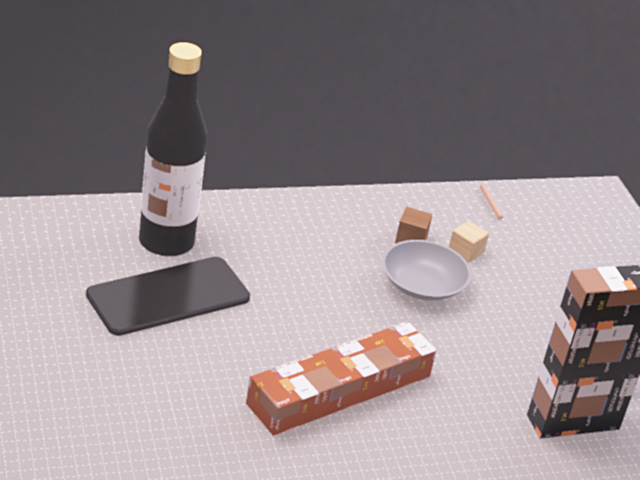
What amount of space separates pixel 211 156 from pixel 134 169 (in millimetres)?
169

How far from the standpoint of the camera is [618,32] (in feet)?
12.306

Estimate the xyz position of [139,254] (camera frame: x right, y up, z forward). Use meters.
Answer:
(-0.189, -0.015, 1.557)

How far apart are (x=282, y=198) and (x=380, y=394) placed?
0.325 meters

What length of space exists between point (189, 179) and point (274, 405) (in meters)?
0.278

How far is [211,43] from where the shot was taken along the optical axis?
3.422 meters

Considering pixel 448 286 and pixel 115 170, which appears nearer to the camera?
pixel 448 286

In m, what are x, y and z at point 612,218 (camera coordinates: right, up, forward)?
(0.340, 0.025, 1.734)

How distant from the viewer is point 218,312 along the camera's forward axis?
1500 mm

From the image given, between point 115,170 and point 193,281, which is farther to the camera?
point 115,170

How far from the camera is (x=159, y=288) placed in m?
1.504

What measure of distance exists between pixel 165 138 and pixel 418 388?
35.1 cm

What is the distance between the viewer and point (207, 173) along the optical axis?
3007 millimetres

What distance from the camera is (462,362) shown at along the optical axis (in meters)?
1.492

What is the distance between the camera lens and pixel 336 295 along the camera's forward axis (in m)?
1.549

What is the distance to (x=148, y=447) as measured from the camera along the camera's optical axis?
1.338 m

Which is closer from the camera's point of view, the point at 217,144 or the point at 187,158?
the point at 187,158
